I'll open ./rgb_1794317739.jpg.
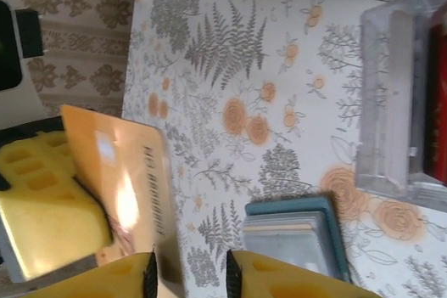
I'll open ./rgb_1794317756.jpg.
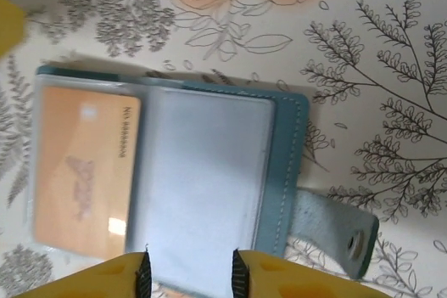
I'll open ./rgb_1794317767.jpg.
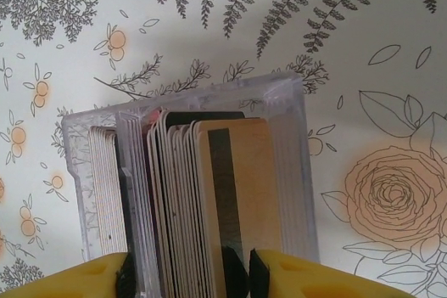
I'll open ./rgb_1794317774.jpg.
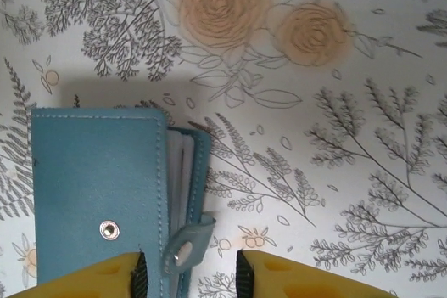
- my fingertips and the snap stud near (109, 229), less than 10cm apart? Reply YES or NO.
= YES
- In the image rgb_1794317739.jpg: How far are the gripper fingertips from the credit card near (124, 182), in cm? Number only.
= 3.0
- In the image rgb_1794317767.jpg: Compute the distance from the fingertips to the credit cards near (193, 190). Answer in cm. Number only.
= 2.2
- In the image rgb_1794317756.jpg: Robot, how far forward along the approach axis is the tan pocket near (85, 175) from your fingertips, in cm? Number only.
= 7.9
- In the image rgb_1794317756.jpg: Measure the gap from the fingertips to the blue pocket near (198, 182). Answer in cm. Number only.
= 7.4
